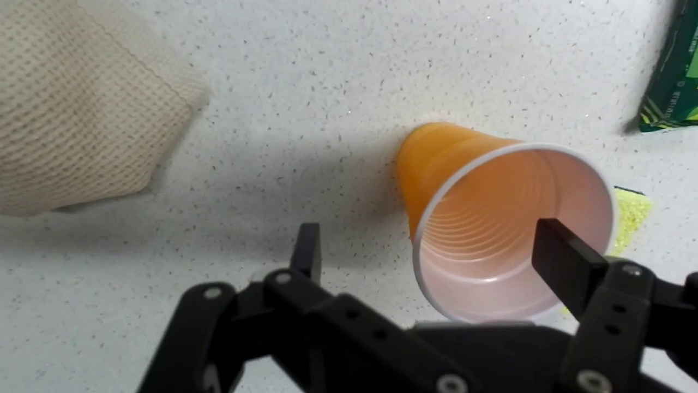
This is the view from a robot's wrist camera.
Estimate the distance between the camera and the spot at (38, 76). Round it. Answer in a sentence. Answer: The camera is 18 cm from the spot at (38, 76).
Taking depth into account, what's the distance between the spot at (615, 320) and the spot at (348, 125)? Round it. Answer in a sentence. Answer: I'd say 21 cm.
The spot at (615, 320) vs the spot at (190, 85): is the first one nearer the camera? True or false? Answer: True.
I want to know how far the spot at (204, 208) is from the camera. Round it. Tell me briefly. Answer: 28 cm.
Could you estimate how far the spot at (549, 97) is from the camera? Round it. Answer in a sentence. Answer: That's 28 cm.
